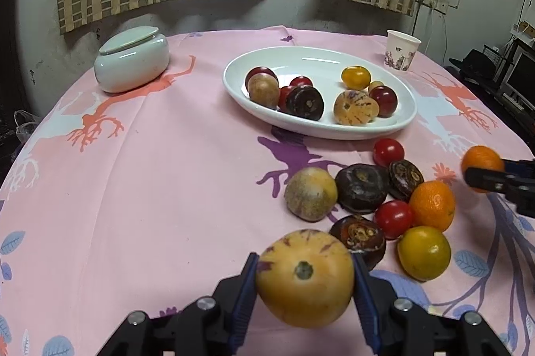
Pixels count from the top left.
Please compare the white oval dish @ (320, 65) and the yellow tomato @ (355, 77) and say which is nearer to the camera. The yellow tomato
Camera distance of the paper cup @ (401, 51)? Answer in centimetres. 38.9 centimetres
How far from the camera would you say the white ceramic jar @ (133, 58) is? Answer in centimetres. 25.0 centimetres
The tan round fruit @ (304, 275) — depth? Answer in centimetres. 9.5 centimetres
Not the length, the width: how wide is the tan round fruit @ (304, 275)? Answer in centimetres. 4.3 centimetres
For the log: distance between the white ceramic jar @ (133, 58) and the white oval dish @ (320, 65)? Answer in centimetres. 30.1 centimetres
